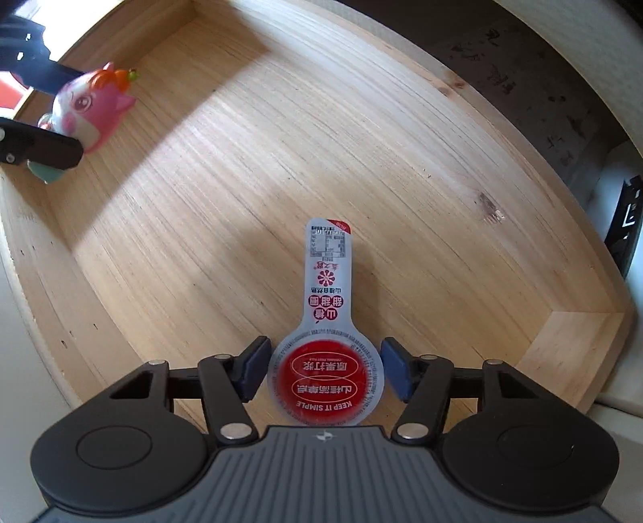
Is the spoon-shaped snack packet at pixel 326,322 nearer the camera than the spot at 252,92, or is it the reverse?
The spoon-shaped snack packet at pixel 326,322 sits closer.

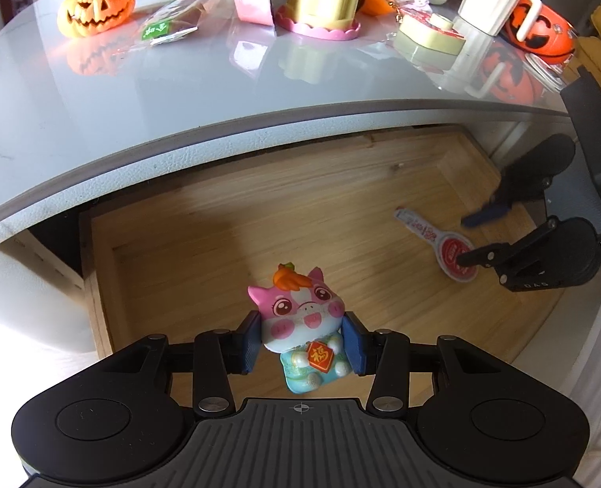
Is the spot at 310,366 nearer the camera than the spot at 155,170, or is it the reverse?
The spot at 155,170 sits closer.

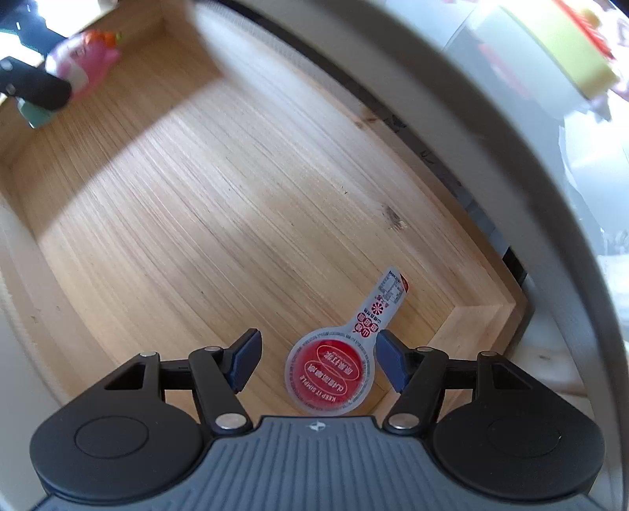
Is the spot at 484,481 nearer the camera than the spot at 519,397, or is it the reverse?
The spot at 484,481 sits closer.

